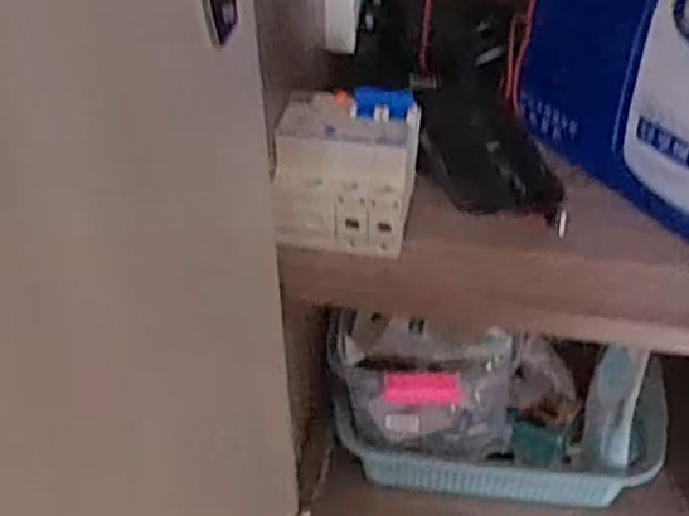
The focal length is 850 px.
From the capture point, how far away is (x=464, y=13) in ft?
1.96

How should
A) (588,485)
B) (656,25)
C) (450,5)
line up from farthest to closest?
(588,485)
(450,5)
(656,25)

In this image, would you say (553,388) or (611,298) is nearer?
(611,298)

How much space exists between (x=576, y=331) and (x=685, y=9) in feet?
0.57

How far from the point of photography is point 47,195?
253 millimetres

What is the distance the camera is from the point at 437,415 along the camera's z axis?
0.63 metres

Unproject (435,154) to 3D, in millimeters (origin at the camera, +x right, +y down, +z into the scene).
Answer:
(55, -62, 510)

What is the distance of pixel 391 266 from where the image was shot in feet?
1.56

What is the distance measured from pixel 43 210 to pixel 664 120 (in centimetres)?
33.6

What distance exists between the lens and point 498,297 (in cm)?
46.6

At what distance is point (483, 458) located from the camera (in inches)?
27.29

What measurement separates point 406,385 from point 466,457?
0.14 m

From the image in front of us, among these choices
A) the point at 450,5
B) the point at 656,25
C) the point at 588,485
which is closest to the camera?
the point at 656,25

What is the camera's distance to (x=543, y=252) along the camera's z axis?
0.47m

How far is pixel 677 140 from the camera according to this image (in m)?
0.45

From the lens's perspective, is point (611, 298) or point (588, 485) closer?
point (611, 298)

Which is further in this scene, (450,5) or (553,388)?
(553,388)

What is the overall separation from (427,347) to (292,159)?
0.23 m

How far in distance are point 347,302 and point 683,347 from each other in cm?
18.3

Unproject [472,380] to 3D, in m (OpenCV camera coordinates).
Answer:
(0.098, 0.094, 0.648)

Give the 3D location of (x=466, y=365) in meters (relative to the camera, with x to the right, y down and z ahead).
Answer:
(0.093, 0.082, 0.642)

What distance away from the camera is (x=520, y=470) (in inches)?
27.34

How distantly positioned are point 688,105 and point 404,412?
30.8cm
